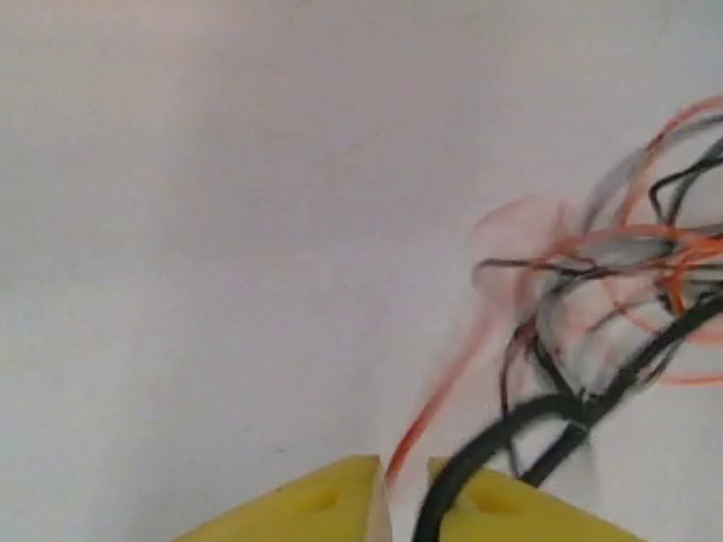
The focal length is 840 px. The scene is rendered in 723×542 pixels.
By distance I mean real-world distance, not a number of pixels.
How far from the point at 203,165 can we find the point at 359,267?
7.5cm

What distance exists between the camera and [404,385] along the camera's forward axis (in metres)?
0.33

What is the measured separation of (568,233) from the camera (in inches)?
14.33

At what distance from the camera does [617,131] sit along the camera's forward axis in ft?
1.26

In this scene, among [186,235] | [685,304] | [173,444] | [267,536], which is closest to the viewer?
[267,536]

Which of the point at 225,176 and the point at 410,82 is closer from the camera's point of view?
the point at 225,176

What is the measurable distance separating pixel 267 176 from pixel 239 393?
88 mm

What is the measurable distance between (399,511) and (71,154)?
0.927 feet

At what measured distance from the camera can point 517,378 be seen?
0.34 metres

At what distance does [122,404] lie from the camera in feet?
1.01

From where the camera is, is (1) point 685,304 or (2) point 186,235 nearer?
(2) point 186,235

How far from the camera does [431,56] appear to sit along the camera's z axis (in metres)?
0.37

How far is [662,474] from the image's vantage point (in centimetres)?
34.4

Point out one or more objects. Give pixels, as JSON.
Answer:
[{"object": "black cable", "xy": [532, 434]}]

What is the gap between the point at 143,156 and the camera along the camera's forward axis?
335 millimetres

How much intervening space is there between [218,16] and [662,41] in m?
0.22

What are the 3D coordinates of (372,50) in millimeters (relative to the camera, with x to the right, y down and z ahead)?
(5, -99, 369)

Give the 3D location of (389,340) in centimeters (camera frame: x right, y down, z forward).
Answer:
(1.1, 2.7, 33.6)
